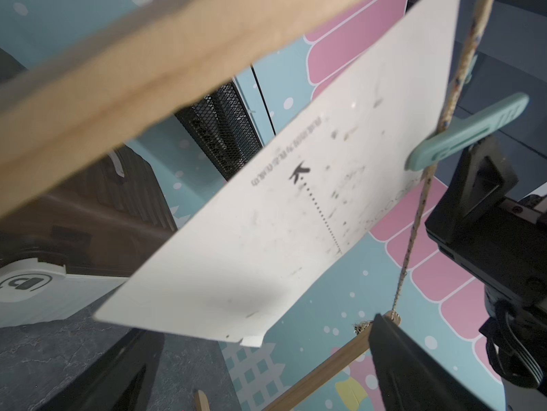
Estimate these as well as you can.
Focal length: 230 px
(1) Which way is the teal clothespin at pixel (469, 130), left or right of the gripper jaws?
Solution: right
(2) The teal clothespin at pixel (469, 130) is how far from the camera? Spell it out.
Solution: eleven centimetres
